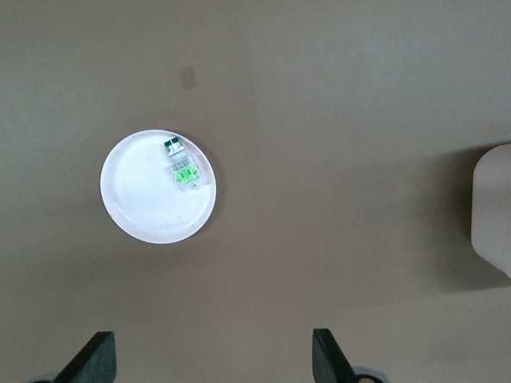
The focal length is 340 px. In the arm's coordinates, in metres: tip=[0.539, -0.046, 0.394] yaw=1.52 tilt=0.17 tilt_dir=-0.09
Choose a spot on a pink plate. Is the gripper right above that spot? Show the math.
Pink plate: at (135, 220)
Spot straight below the gripper: (232, 186)
Error right in the picture: about -0.165 m
Error up in the picture: about -0.056 m
Picture right, in the arm's axes = (cos(yaw), sin(yaw)) = (cos(1.52), sin(1.52)) = (0.051, 0.999)
Picture up, in the arm's axes = (-sin(yaw), cos(yaw)) = (-0.999, 0.051)
Move = error right * picture right + error up * picture up = -0.165 * (0.051, 0.999) + (-0.056) * (-0.999, 0.051) = (0.048, -0.168) m
Goal = tip + move = (0.539, -0.046) + (0.048, -0.168) = (0.587, -0.214) m
Distance to move = sqrt(0.048^2 + (-0.168)^2) = 0.175 m
Lined up (within 0.02 m)? 0.175 >= 0.02, so no
